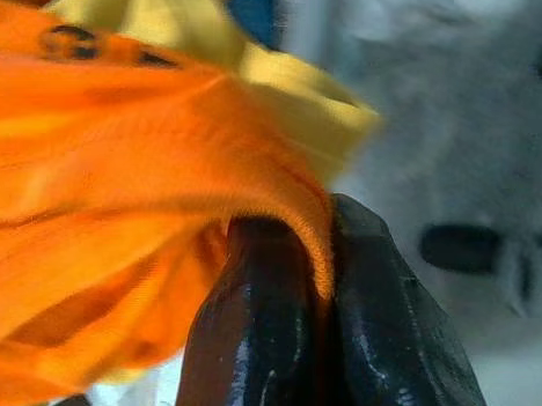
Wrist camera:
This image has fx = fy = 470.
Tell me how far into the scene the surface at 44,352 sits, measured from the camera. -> ~4.6 in
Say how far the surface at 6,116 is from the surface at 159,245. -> ~1.8 in
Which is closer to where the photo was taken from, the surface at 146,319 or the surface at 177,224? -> the surface at 177,224
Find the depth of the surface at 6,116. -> ~4.0 in
